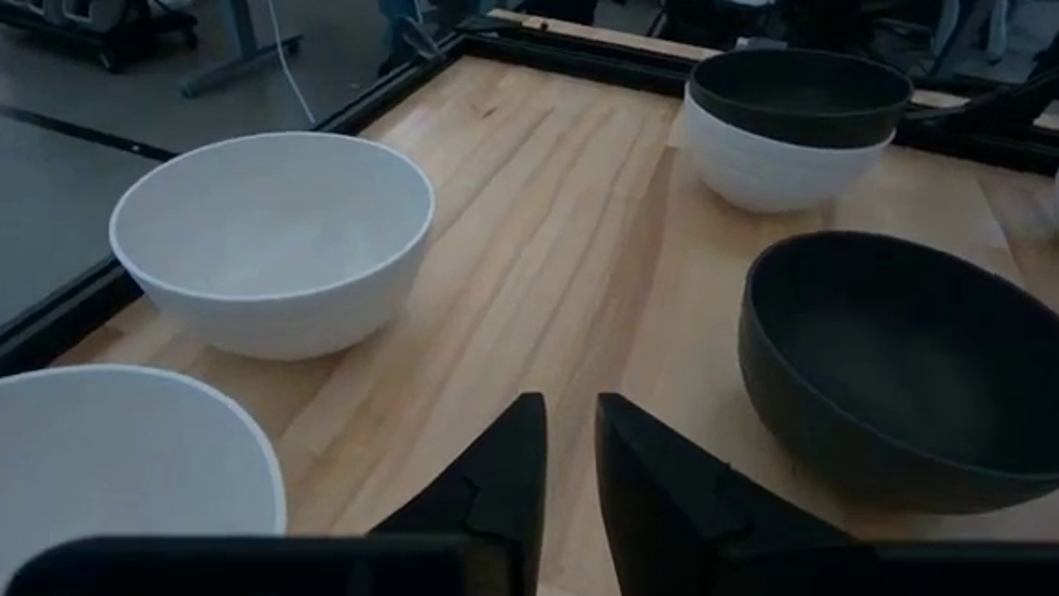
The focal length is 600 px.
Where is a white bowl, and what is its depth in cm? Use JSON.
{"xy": [270, 231], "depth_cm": 34.9}
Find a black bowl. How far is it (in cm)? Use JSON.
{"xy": [930, 388], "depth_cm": 30.8}
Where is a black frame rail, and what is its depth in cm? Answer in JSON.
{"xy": [48, 329], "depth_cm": 30.3}
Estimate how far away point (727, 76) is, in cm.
49.8
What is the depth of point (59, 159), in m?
2.25
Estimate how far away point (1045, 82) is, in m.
0.54
